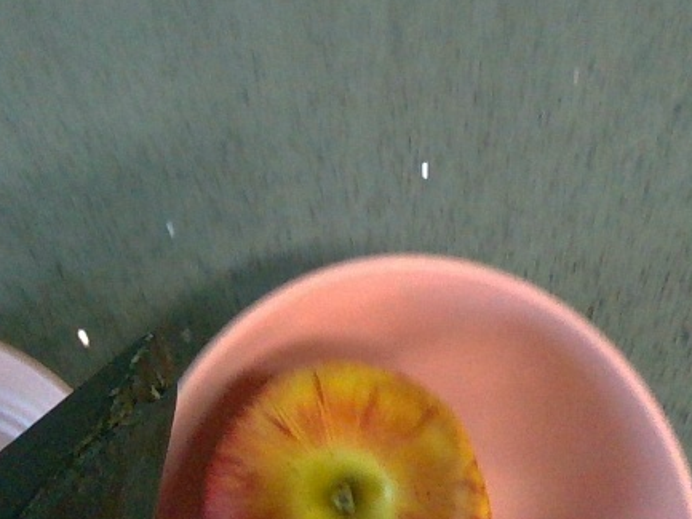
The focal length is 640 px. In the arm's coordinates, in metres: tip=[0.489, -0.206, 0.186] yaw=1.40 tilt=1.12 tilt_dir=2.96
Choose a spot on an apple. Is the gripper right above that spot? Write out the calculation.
Apple: pixel (347, 494)
Spot straight below the gripper: (394, 430)
Offset right in the picture ≈ -0.011 m
Offset up in the picture ≈ -0.014 m
Picture right, in the arm's axes = (cos(yaw), sin(yaw)) = (cos(1.40), sin(1.40)) = (0.170, 0.985)
Picture up, in the arm's axes = (-sin(yaw), cos(yaw)) = (-0.985, 0.170)
Move = offset right × picture right + offset up × picture up = -0.011 × (0.170, 0.985) + (-0.014) × (-0.985, 0.170) = (0.012, -0.013) m
Target = tip + move = (0.489, -0.206) + (0.012, -0.013) = (0.501, -0.219) m
Length of the move = √(0.012² + (-0.013)²) = 0.018 m
Lined up (within 0.02 m)? 0.018 < 0.02, so yes
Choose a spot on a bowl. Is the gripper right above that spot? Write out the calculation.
Bowl: pixel (579, 406)
Spot straight below the gripper: (394, 430)
Offset right in the picture ≈ 0.052 m
Offset up in the picture ≈ 0.013 m
Picture right, in the arm's axes = (cos(yaw), sin(yaw)) = (cos(1.40), sin(1.40)) = (0.170, 0.985)
Picture up, in the arm's axes = (-sin(yaw), cos(yaw)) = (-0.985, 0.170)
Move = offset right × picture right + offset up × picture up = 0.052 × (0.170, 0.985) + 0.013 × (-0.985, 0.170) = (-0.004, 0.053) m
Target = tip + move = (0.489, -0.206) + (-0.004, 0.053) = (0.485, -0.153) m
Length of the move = √((-0.004)² + 0.053²) = 0.053 m
Lined up (within 0.02 m)? 0.053 ≥ 0.02, so no
